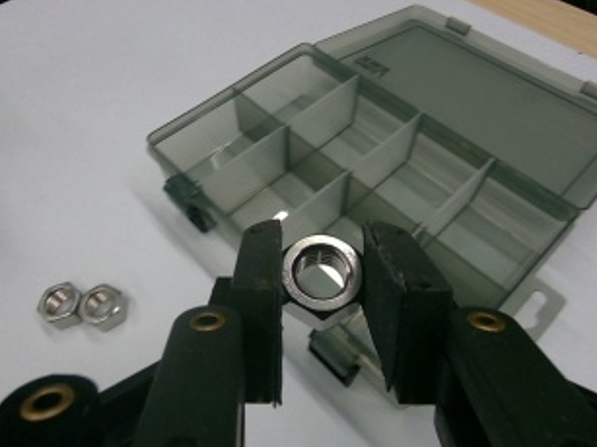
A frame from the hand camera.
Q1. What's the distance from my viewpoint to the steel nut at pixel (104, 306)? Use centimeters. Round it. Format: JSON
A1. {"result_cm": 22}

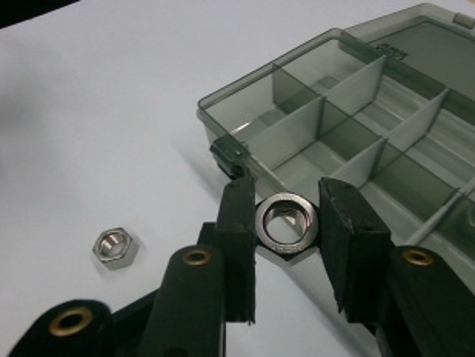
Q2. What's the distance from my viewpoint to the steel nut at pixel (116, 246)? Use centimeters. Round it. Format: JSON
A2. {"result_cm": 20}

